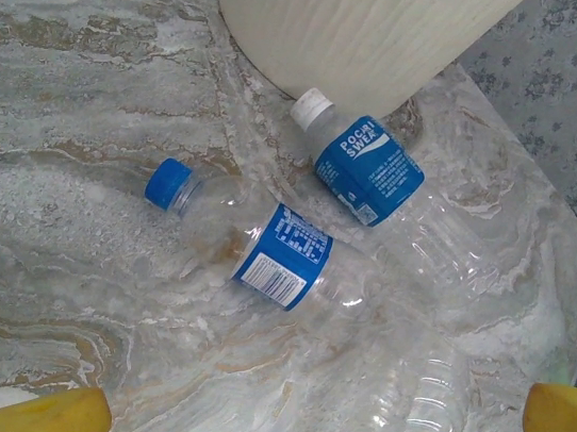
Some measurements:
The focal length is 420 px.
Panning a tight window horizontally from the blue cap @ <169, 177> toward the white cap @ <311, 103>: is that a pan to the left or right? right
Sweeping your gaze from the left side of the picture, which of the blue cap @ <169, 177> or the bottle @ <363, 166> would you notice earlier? the blue cap
